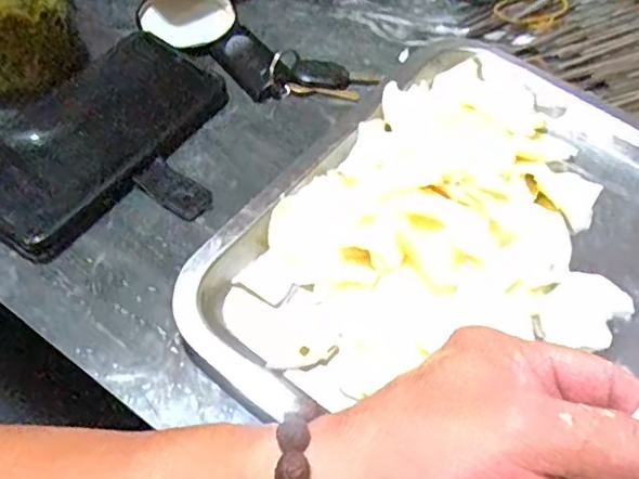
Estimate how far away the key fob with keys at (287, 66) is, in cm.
42.7
